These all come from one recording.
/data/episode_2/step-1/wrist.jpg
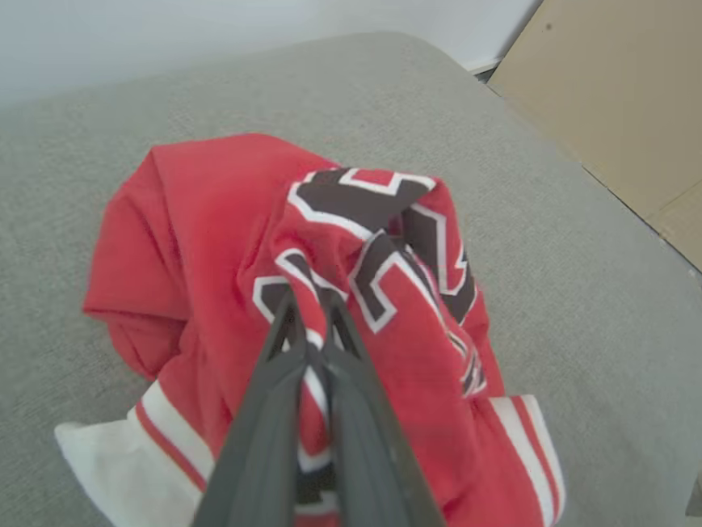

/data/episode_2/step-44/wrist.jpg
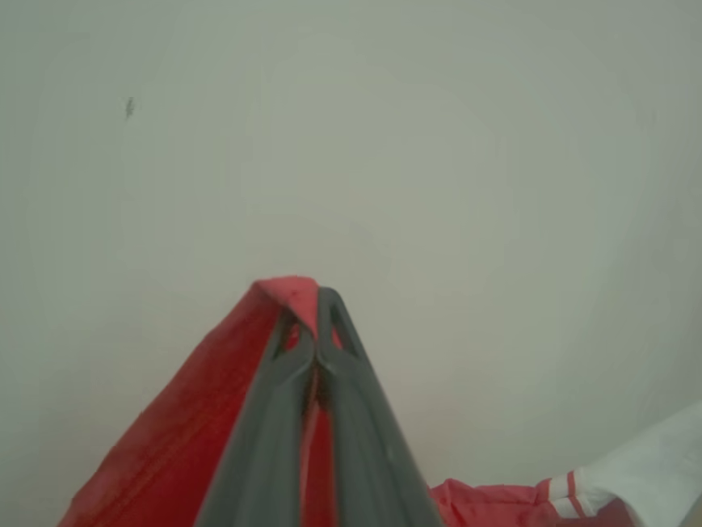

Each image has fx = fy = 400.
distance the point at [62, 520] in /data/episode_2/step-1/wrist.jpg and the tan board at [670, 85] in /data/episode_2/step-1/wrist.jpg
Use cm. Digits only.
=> 114.8
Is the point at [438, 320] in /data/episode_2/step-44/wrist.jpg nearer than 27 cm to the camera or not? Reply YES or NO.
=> NO
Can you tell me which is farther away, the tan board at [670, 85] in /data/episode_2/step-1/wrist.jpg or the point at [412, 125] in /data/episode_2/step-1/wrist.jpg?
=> tan board at [670, 85] in /data/episode_2/step-1/wrist.jpg
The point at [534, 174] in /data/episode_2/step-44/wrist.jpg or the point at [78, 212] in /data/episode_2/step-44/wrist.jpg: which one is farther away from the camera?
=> point at [534, 174] in /data/episode_2/step-44/wrist.jpg
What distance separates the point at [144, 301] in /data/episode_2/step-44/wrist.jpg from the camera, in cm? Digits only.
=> 22.3
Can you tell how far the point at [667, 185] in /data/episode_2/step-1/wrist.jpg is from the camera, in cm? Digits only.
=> 90.7
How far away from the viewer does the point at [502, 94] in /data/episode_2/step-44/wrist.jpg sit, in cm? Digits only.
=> 35.7
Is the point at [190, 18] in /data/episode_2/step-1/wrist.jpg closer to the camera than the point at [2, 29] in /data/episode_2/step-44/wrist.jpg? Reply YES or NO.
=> NO
